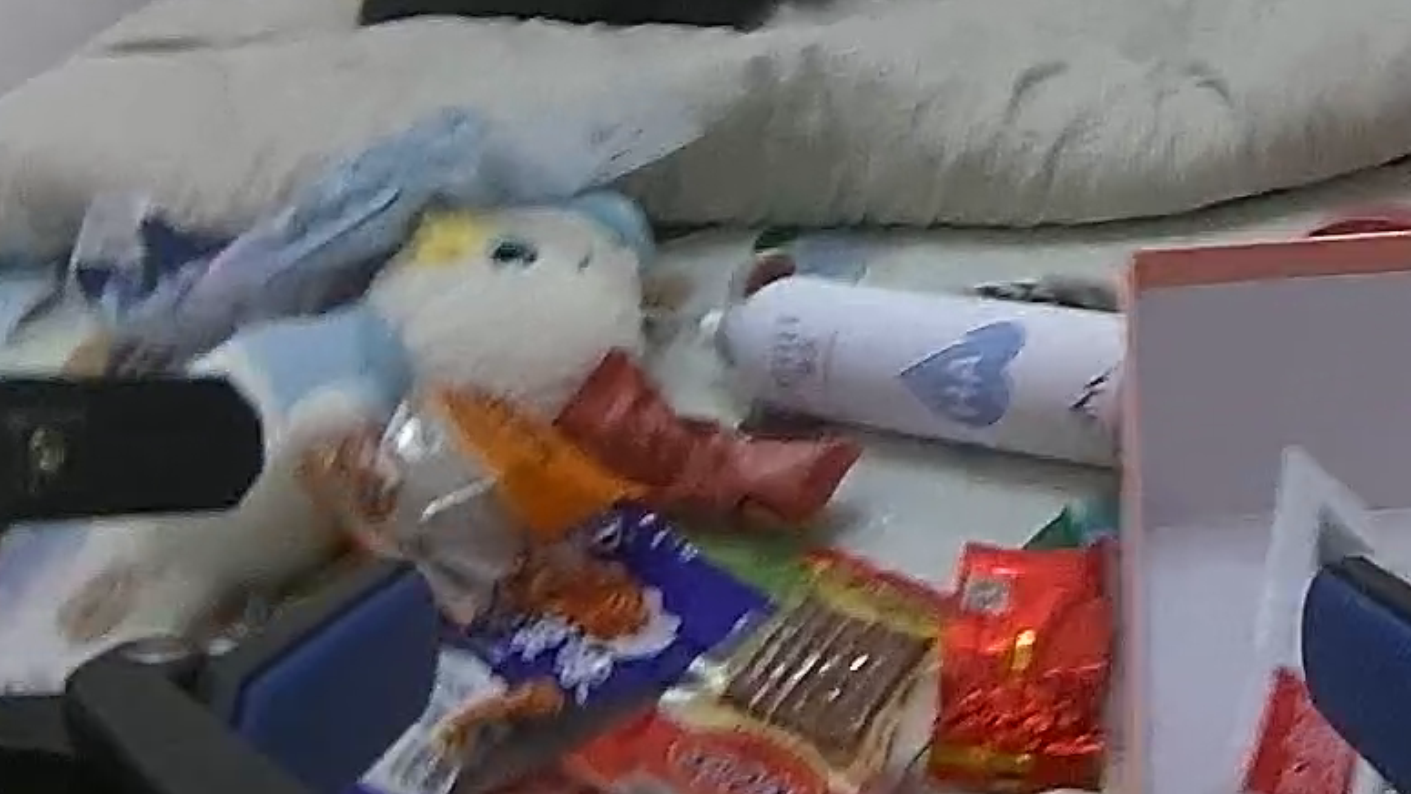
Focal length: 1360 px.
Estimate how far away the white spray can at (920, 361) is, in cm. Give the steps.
Actual span ≈ 5.7 cm
Endpoints: (910, 434), (931, 292)
Apparent span = √((931 - 910)² + (434 - 292)²) = 144 px
Depth = focal length · actual span / apparent span = 1360 · 5.7 / 144 = 53.8 cm
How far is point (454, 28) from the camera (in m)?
0.838
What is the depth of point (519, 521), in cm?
46.3
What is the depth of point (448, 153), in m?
0.556
